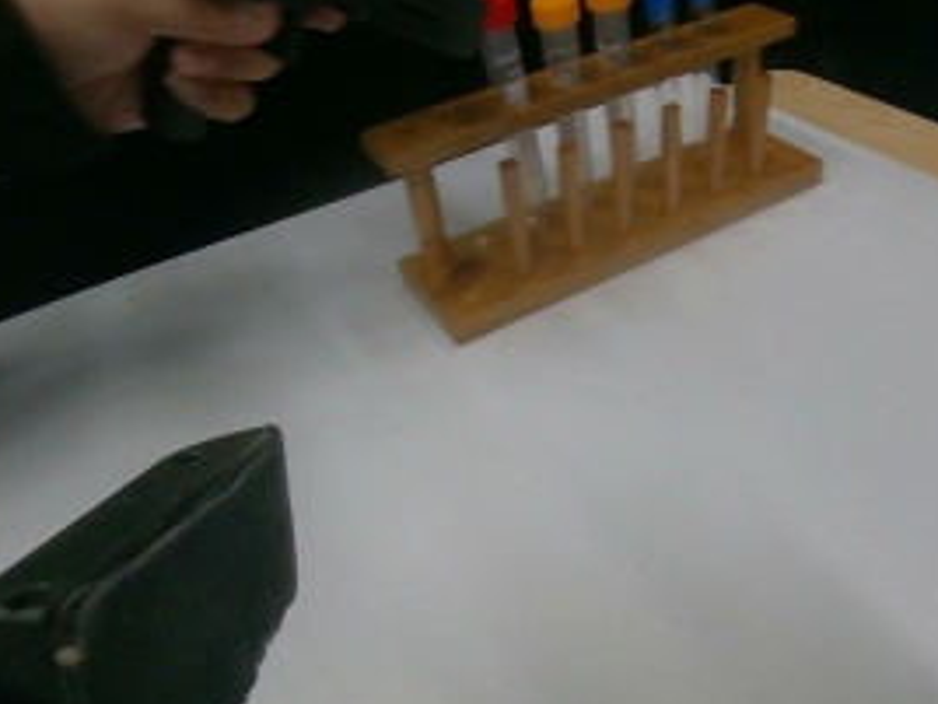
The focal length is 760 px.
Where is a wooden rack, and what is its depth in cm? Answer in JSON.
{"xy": [488, 274], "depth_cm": 37.8}
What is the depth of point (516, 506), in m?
0.292
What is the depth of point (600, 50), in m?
0.369
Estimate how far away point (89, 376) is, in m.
0.368
